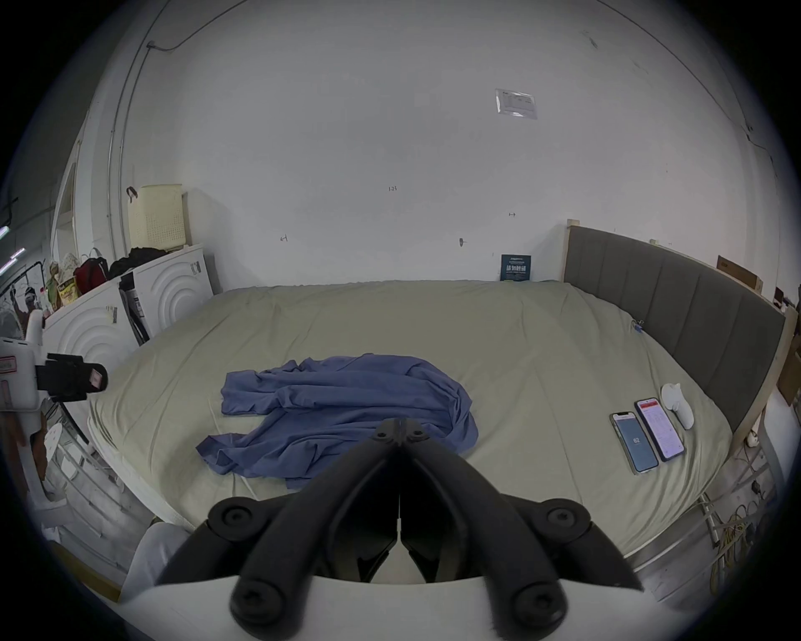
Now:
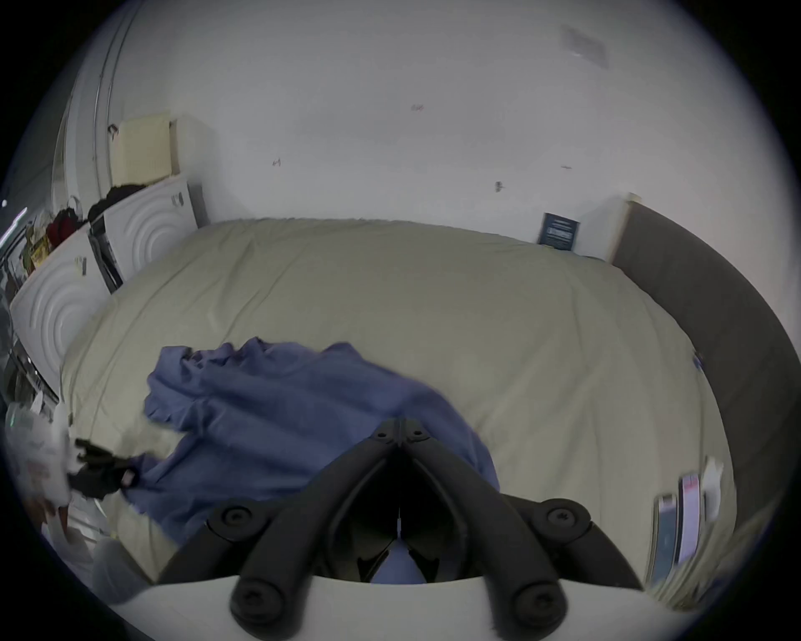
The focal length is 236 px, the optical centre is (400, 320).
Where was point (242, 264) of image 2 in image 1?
[276, 319]
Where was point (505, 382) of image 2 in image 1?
[472, 362]
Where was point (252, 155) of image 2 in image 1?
[261, 232]
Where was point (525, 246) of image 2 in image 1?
[488, 284]
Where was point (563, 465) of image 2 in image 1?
[519, 399]
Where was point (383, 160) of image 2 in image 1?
[370, 234]
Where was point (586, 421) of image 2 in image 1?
[533, 376]
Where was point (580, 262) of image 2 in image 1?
[534, 286]
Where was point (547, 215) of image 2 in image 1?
[504, 256]
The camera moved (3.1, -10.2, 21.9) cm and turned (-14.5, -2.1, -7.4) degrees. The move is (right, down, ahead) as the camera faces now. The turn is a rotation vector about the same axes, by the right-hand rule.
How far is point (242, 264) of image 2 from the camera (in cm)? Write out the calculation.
Same point in image 1: (276, 319)
Lens distortion: too large to triangulate
Depth ≈ 54.7 cm
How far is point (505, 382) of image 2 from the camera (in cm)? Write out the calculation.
Same point in image 1: (472, 362)
Lens distortion: too large to triangulate
Depth ≈ 30.7 cm
